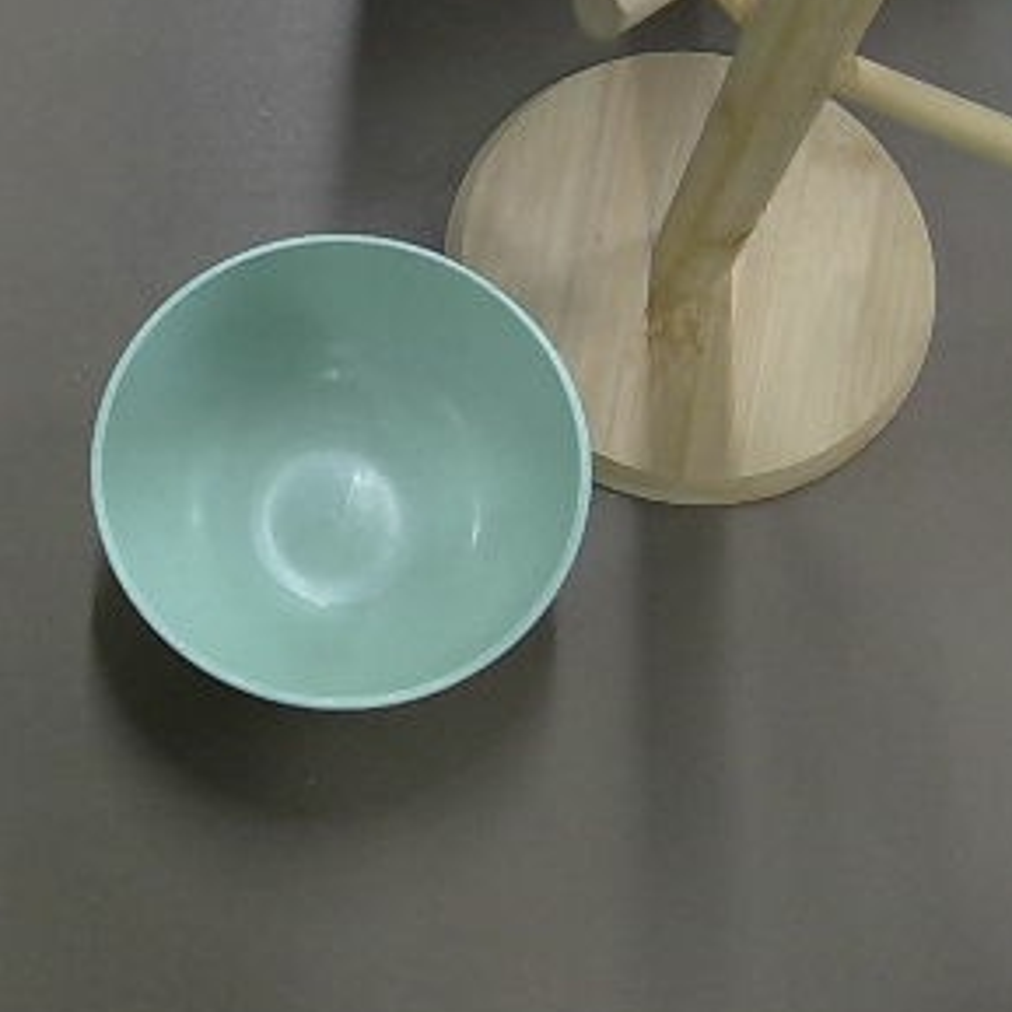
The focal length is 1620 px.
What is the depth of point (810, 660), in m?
0.471
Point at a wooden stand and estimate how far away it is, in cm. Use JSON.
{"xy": [716, 176], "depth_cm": 42.6}
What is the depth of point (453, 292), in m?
0.459
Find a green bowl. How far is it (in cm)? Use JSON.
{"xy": [341, 435], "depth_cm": 48.5}
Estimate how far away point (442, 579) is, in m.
0.465
